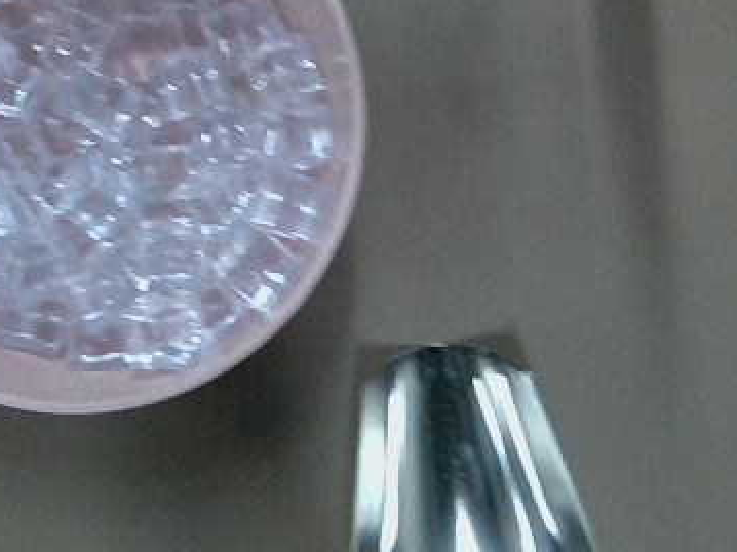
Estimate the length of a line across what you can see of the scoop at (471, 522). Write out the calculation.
Real size ~ 9.3 cm
Edges: (354, 522), (586, 522)
Apparent size = 586 - 354 = 232 px
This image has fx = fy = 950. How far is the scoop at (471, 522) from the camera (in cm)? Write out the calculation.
Distance from the camera = focal length * real size / apparent size = 950 * 9.3 / 232 = 38.1 cm
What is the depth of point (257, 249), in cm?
34.9
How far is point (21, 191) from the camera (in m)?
0.363
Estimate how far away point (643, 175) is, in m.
0.412
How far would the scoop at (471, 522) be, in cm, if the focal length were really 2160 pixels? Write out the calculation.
Distance from the camera = focal length * real size / apparent size = 2160 * 9.3 / 232 = 86.6 cm
